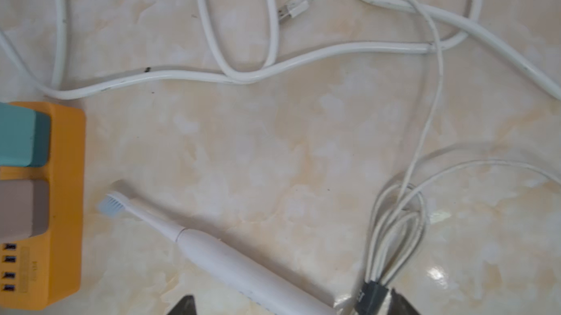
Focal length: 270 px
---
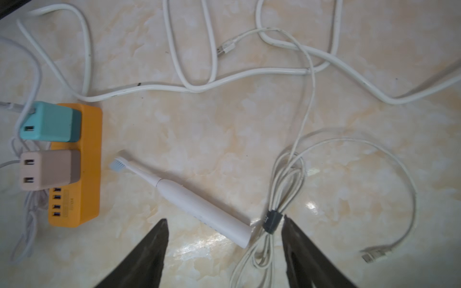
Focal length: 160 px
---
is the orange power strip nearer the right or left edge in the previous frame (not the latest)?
Left.
